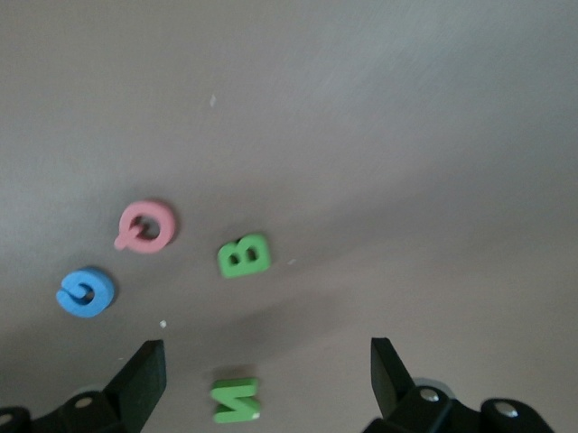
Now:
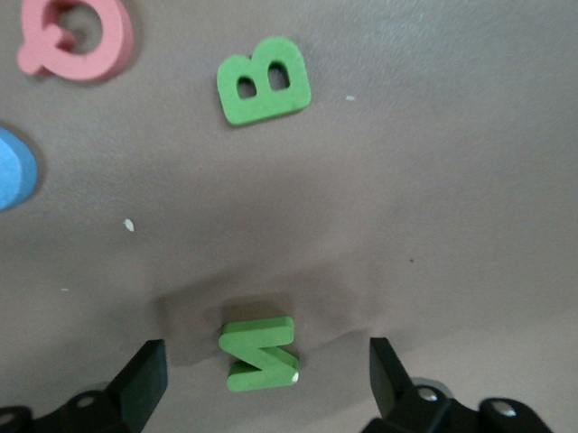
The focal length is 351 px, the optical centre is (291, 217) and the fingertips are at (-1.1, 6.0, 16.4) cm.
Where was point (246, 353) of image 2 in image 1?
[226, 400]
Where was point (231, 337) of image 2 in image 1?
[218, 390]
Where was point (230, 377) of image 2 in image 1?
[216, 414]
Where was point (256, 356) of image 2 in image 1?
[232, 402]
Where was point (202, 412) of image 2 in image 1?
out of view
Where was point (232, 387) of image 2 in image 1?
[217, 420]
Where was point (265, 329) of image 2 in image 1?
[238, 386]
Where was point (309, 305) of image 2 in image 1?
[266, 372]
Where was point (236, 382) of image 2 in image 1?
[219, 417]
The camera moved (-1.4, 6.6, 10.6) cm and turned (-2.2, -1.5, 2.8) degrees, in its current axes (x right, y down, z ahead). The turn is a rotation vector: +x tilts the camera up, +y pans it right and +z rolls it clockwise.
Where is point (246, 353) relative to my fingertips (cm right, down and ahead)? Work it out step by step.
In image 1: (226, 400)
Lens distortion: small, but the shift is too small to rely on once the turn is undone
Depth by eye ≈ 14.7 cm
Right of the camera = (x − centre x) × depth ÷ focal length = (246 − 291) × 14.7 ÷ 351 = -1.9 cm
Down from the camera = (y − centre y) × depth ÷ focal length = (353 − 217) × 14.7 ÷ 351 = 5.7 cm
From the fingertips = (right, down, depth) − fingertips = (-1.9, 5.7, 14.7) − (-1.1, 6.0, 16.4) = (-0.8, -0.3, -1.7) cm
Is that point where the fingertips would close? yes
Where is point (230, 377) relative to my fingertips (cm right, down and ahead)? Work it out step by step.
In image 1: (216, 414)
Lens distortion: small, but the shift is too small to rely on once the turn is undone
Depth by eye ≈ 15.0 cm
Right of the camera = (x − centre x) × depth ÷ focal length = (230 − 291) × 15.0 ÷ 351 = -2.6 cm
Down from the camera = (y − centre y) × depth ÷ focal length = (377 − 217) × 15.0 ÷ 351 = 6.8 cm
From the fingertips = (right, down, depth) − fingertips = (-2.6, 6.8, 15.0) − (-1.1, 6.0, 16.4) = (-1.5, 0.8, -1.4) cm
Is that point where the fingertips would close? yes
